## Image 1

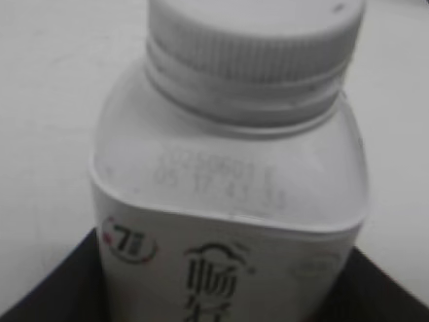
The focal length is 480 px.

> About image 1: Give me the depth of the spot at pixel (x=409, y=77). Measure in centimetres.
29.1
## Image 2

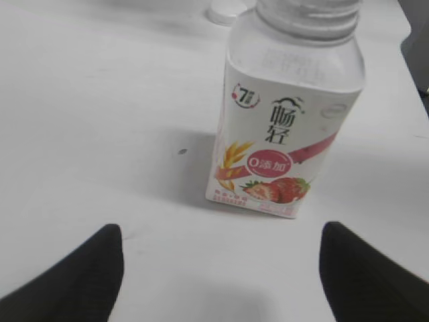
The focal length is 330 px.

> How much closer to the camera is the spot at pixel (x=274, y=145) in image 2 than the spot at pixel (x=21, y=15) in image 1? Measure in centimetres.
16.1
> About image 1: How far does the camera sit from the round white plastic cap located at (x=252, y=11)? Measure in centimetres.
7.6
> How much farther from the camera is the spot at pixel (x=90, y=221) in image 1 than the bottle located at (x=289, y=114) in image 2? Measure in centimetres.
6.6
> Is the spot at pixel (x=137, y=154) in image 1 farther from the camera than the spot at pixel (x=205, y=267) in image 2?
no
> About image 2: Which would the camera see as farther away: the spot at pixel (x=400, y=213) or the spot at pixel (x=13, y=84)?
spot at pixel (x=13, y=84)
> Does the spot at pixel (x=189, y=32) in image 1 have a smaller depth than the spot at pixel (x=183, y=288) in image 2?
yes
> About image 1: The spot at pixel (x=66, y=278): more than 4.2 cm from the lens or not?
yes
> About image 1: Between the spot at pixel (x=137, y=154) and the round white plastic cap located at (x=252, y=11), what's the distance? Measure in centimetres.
3.1
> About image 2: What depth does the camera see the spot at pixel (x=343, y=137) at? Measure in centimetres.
22.9
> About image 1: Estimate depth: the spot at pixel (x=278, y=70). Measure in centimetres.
7.6
